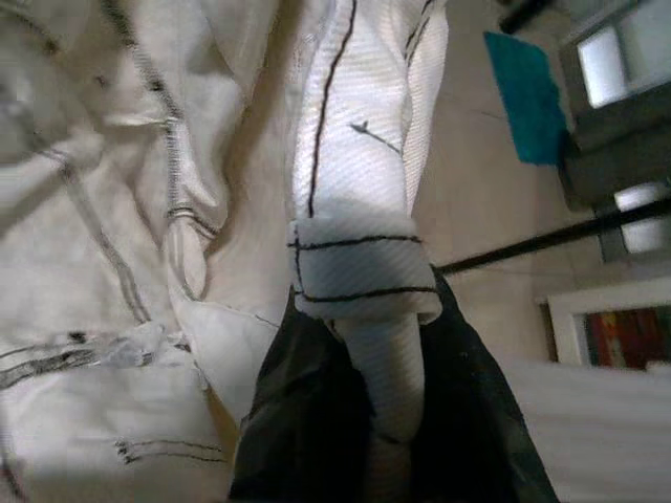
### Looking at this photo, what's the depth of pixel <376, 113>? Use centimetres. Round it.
~7 cm

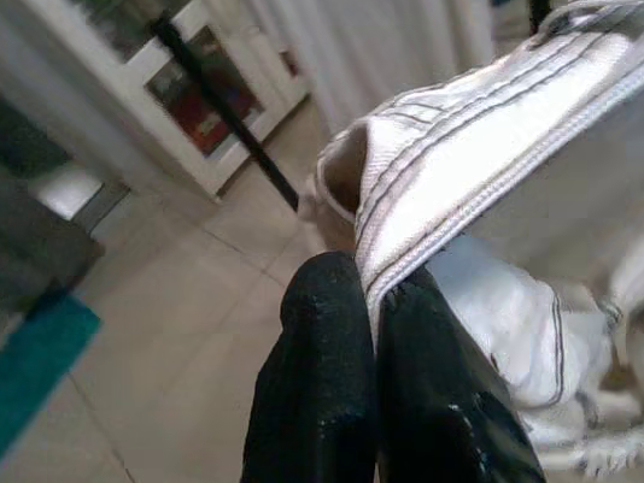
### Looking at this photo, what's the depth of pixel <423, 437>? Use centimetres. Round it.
~6 cm

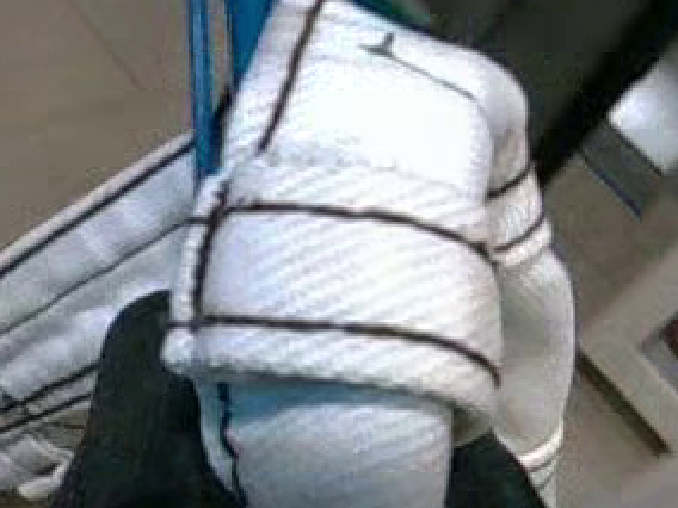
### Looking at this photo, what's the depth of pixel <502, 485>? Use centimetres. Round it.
~7 cm

